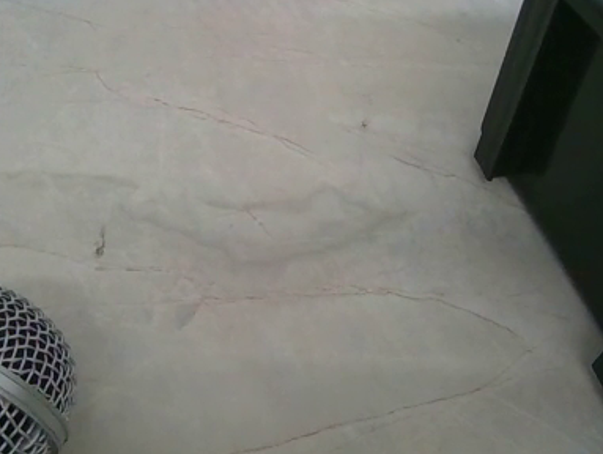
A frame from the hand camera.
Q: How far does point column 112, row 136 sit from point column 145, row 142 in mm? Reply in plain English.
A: Looks like 14 millimeters.
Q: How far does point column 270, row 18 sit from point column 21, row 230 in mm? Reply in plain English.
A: Looks like 166 millimeters.
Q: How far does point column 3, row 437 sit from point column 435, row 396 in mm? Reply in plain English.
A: Looks like 111 millimeters.
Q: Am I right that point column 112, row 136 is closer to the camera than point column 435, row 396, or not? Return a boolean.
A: false
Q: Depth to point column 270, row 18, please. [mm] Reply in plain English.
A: It's 308 millimeters away.
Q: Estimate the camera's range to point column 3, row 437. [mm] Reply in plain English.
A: Roughly 120 millimeters from the viewpoint.
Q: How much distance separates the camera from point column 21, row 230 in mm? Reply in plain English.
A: The camera is 206 millimeters from point column 21, row 230.
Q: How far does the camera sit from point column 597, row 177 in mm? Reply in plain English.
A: Its depth is about 184 millimeters.
